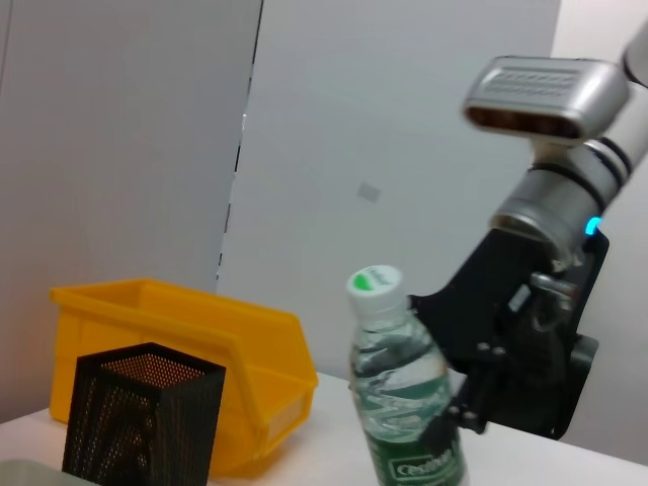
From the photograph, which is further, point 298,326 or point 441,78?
point 441,78

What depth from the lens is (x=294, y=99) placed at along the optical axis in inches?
34.08

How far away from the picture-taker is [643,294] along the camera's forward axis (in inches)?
89.17

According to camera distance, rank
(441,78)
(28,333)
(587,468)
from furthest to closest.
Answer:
(441,78) > (587,468) > (28,333)

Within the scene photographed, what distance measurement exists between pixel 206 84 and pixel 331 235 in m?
0.262

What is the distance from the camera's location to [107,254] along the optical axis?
67.3cm

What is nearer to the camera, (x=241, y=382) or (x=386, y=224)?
(x=241, y=382)

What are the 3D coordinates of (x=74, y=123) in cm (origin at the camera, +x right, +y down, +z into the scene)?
(-23.2, -11.7, 59.6)

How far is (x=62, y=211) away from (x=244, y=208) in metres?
0.317

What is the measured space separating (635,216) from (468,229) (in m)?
1.715

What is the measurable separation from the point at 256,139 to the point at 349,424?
41.9cm

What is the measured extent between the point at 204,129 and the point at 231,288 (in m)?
0.235

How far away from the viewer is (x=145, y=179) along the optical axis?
2.322 ft

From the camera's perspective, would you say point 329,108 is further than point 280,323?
Yes

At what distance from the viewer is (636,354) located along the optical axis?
2285 mm

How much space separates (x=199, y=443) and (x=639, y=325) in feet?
7.353

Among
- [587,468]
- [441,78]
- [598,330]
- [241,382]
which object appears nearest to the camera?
[241,382]

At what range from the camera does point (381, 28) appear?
839 millimetres

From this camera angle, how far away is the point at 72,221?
2.029 ft

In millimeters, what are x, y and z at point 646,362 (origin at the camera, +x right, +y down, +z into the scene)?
(1206, 432, 2281)

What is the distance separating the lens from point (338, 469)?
0.564 m

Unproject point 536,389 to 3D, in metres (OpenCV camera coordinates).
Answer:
(0.734, 0.483, 2.083)

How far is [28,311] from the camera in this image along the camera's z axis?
58.9 cm
